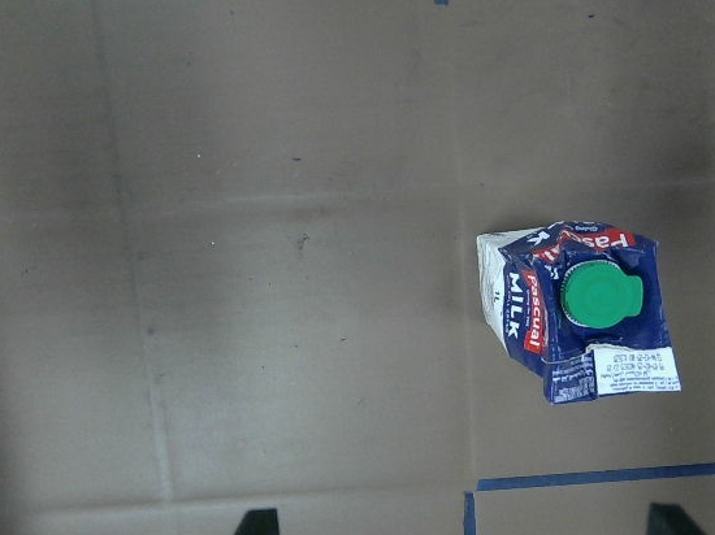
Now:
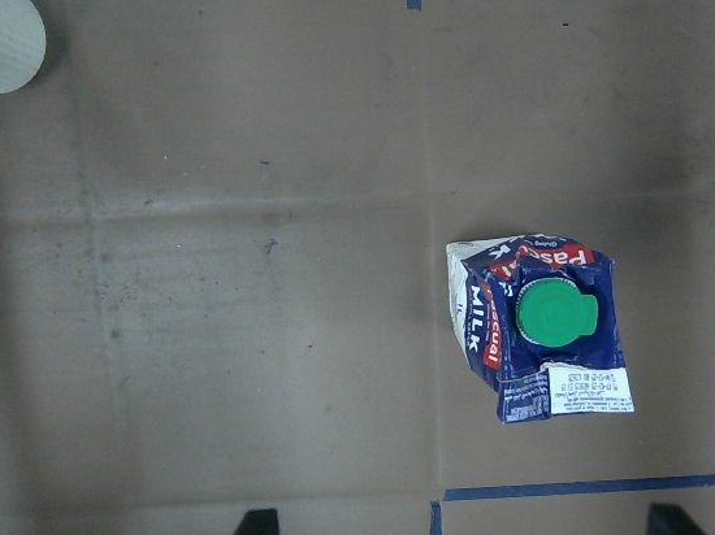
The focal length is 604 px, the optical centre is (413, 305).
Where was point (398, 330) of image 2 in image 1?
[429, 322]
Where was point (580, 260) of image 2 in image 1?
[622, 243]
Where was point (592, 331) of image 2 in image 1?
[637, 312]
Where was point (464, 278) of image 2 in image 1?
[501, 266]
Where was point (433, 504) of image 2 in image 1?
[467, 494]
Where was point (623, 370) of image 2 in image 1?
[669, 349]
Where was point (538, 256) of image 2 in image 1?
[580, 240]
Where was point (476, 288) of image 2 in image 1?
[515, 275]
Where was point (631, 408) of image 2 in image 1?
[677, 387]
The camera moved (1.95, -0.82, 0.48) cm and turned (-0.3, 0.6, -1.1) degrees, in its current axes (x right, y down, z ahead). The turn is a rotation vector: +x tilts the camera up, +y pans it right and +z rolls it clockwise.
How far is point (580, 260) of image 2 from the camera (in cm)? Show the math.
Same point in image 1: (622, 243)
Lens distortion: small
Corrected for the turn = (622, 243) rotated by (0.3, -0.6, 1.1) degrees = (616, 244)
Disparity in x = 616 - 580 = 36 px
Pixels from centre = 616 - 413 = 203 px
Depth = (focal length * move right - pixels from centre * move ahead) / disparity = (604 * 1.95 - 203 * 0.48) / 36 = (1177.8 - 97.44) / 36 = 1080.36 / 36 = 30.0 cm
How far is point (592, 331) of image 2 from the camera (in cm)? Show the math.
Same point in image 1: (637, 312)
Lens distortion: small
Corrected for the turn = (637, 312) rotated by (0.3, -0.6, 1.1) degrees = (630, 313)
Disparity in x = 630 - 592 = 38 px
Pixels from centre = 630 - 413 = 217 px
Depth = (focal length * move right - pixels from centre * move ahead) / disparity = (604 * 1.95 - 217 * 0.48) / 38 = (1177.8 - 104.16) / 38 = 1073.64 / 38 = 28.3 cm
